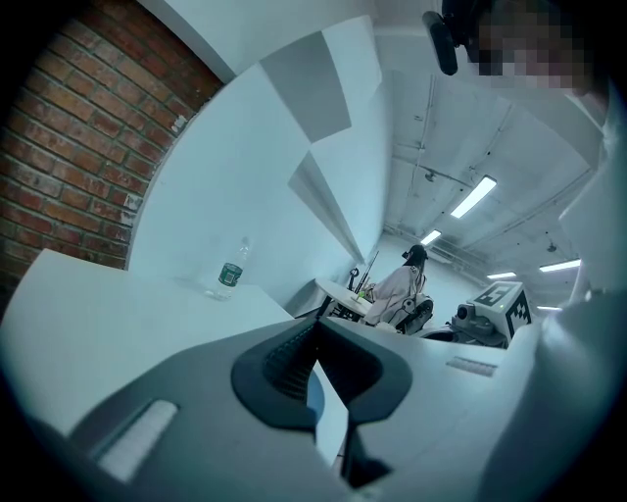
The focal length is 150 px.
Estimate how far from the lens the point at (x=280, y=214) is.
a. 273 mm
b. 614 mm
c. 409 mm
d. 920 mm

d

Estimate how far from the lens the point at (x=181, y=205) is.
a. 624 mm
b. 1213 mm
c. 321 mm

c

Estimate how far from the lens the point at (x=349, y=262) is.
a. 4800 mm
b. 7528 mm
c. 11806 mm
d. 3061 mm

d

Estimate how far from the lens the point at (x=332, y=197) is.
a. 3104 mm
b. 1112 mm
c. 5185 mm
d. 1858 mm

b

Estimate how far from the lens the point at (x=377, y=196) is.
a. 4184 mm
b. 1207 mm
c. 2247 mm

c

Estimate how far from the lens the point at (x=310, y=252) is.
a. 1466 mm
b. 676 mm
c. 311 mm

a

